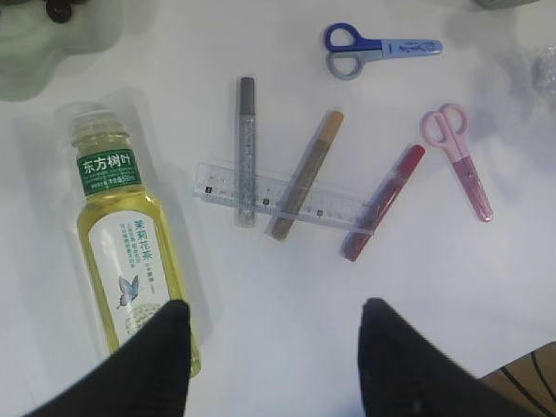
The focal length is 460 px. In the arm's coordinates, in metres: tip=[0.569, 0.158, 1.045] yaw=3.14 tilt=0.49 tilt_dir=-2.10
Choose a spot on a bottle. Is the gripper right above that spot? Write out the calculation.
Bottle: pixel (127, 241)
Spot straight below the gripper: (186, 261)
Offset right in the image ≈ -0.046 m
Offset up in the image ≈ 0.019 m
Image right, in the arm's axes = (cos(yaw), sin(yaw)) = (cos(3.14), sin(3.14)) = (-1.000, 0.002)
Image up, in the arm's axes = (-sin(yaw), cos(yaw)) = (-0.002, -1.000)
Move = offset right × image right + offset up × image up = -0.046 × (-1.000, 0.002) + 0.019 × (-0.002, -1.000) = (0.046, -0.019) m
New position = tip + move = (0.569, 0.158) + (0.046, -0.019) = (0.615, 0.139) m
Length of the move = √(0.046² + (-0.019)²) = 0.050 m
Lined up (within 0.02 m)? 0.050 ≥ 0.02, so no
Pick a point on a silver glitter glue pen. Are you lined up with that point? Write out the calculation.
Silver glitter glue pen: pixel (247, 152)
Spot straight below the gripper: (186, 261)
Offset right in the image ≈ 0.050 m
Offset up in the image ≈ 0.094 m
Image right, in the arm's axes = (cos(yaw), sin(yaw)) = (cos(3.14), sin(3.14)) = (-1.000, 0.002)
Image up, in the arm's axes = (-sin(yaw), cos(yaw)) = (-0.002, -1.000)
Move = offset right × image right + offset up × image up = 0.050 × (-1.000, 0.002) + 0.094 × (-0.002, -1.000) = (-0.050, -0.094) m
New position = tip + move = (0.569, 0.158) + (-0.050, -0.094) = (0.519, 0.064) m
Length of the move = √((-0.050)² + (-0.094)²) = 0.106 m
Lined up (within 0.02 m)? 0.106 ≥ 0.02, so no
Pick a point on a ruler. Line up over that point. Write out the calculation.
Ruler: pixel (326, 208)
Spot straight below the gripper: (186, 261)
Offset right in the image ≈ 0.124 m
Offset up in the image ≈ 0.047 m
Image right, in the arm's axes = (cos(yaw), sin(yaw)) = (cos(3.14), sin(3.14)) = (-1.000, 0.002)
Image up, in the arm's axes = (-sin(yaw), cos(yaw)) = (-0.002, -1.000)
Move = offset right × image right + offset up × image up = 0.124 × (-1.000, 0.002) + 0.047 × (-0.002, -1.000) = (-0.124, -0.047) m
New position = tip + move = (0.569, 0.158) + (-0.124, -0.047) = (0.445, 0.111) m
Length of the move = √((-0.124)² + (-0.047)²) = 0.133 m
Lined up already (within 0.02 m)? 0.133 ≥ 0.02, so no
